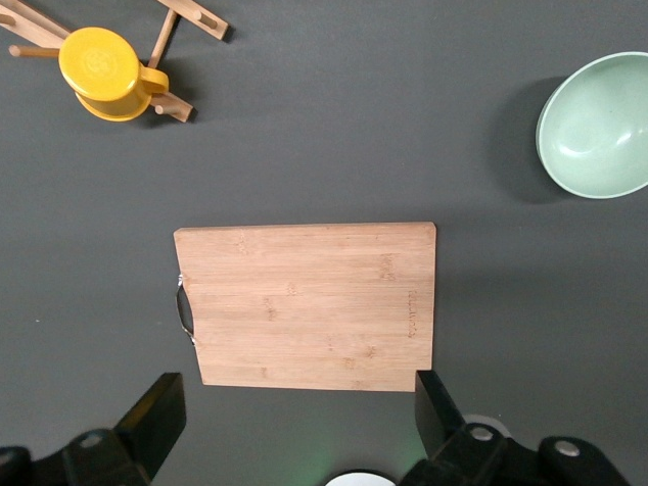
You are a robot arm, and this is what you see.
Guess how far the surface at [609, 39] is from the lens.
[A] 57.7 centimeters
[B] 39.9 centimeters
B
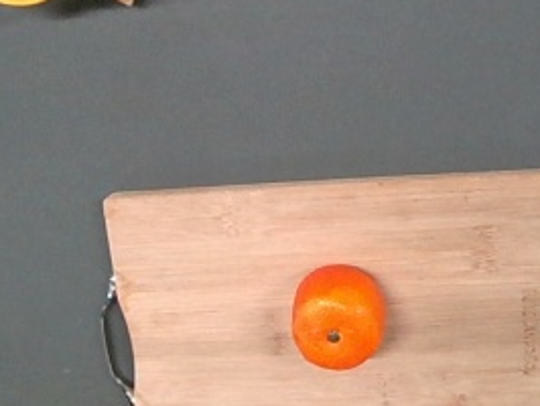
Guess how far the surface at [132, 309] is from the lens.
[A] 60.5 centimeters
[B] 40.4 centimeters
A
